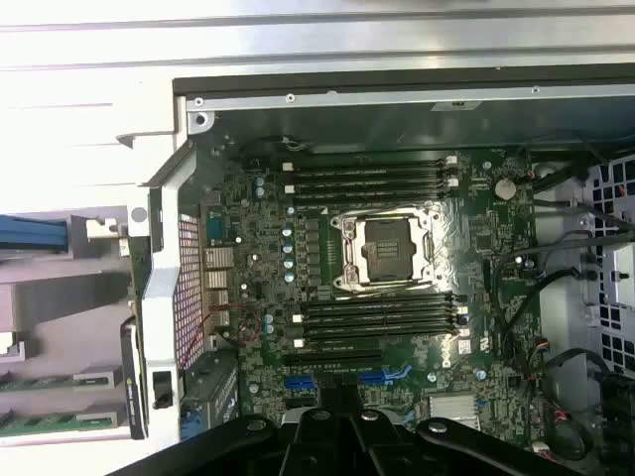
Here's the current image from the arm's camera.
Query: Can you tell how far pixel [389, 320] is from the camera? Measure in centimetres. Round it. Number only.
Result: 36
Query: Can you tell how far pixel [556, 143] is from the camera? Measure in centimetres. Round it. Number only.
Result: 34
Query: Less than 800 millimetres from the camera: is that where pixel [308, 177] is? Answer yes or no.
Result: yes
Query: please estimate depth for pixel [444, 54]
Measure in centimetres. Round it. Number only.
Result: 39
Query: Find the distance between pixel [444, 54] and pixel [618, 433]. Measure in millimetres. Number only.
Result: 385
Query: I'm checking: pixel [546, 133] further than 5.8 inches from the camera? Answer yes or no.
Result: yes
